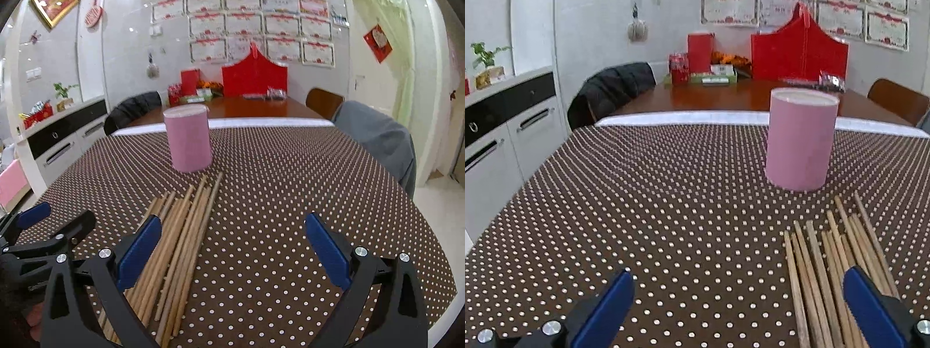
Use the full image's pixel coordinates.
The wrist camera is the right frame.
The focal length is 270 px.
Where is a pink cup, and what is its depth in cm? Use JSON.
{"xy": [801, 140], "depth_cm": 29.0}
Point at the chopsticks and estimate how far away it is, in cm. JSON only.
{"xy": [827, 297], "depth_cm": 18.8}
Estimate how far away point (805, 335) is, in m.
0.162
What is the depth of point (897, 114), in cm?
90.3
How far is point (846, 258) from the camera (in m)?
0.224
